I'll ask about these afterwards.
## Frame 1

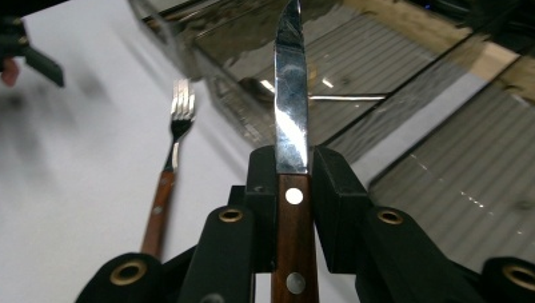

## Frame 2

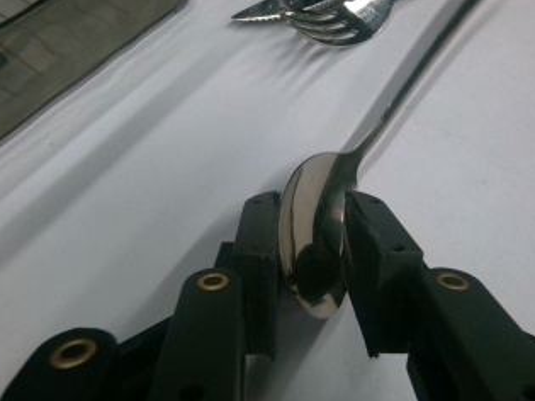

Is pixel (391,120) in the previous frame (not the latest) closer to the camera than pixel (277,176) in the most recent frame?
No.

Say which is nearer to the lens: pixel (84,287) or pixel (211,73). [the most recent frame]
Pixel (84,287).

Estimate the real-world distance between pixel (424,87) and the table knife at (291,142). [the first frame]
Approx. 20.0 centimeters.

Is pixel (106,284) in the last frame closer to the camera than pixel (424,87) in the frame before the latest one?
Yes.

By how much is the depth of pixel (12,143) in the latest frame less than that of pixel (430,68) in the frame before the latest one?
10.2 centimeters.

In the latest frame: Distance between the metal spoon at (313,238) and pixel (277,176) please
Approx. 3.5 centimeters.

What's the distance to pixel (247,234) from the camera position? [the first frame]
Approx. 6.3 centimeters.

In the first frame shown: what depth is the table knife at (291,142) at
Approx. 9.5 centimeters.

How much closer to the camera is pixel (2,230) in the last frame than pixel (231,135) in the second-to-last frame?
17.6 centimeters.

